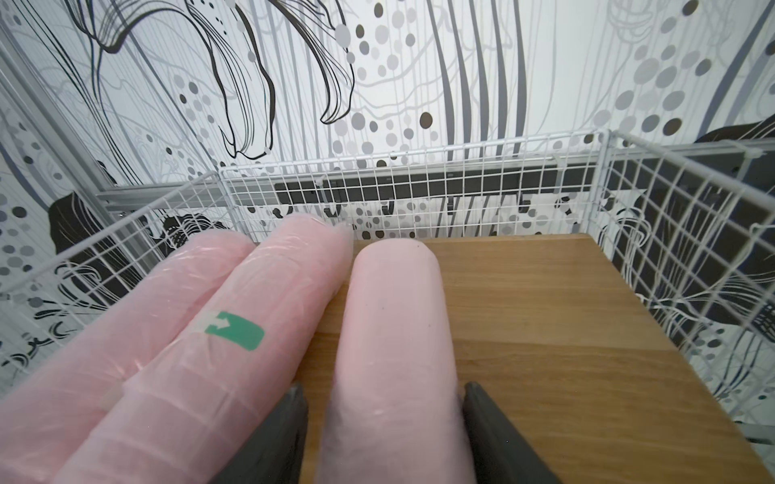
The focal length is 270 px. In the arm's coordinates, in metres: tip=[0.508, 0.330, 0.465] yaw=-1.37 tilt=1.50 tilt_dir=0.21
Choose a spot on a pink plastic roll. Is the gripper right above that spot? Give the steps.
Pink plastic roll: at (95, 364)
Spot straight below the gripper: (399, 444)
Error right in the picture ≈ -0.116 m
Error up in the picture ≈ 0.013 m
Picture right, in the arm's axes = (cos(yaw), sin(yaw)) = (cos(-1.37), sin(-1.37)) = (0.199, -0.980)
Picture up, in the arm's axes = (-sin(yaw), cos(yaw)) = (0.980, 0.199)
Move = error right × picture right + error up × picture up = -0.116 × (0.199, -0.980) + 0.013 × (0.980, 0.199) = (-0.010, 0.116) m
New position = tip + move = (0.508, 0.330) + (-0.010, 0.116) = (0.498, 0.446) m
Distance to move = √((-0.010)² + 0.116²) = 0.116 m
Lined up (within 0.02 m)? 0.116 ≥ 0.02, so no
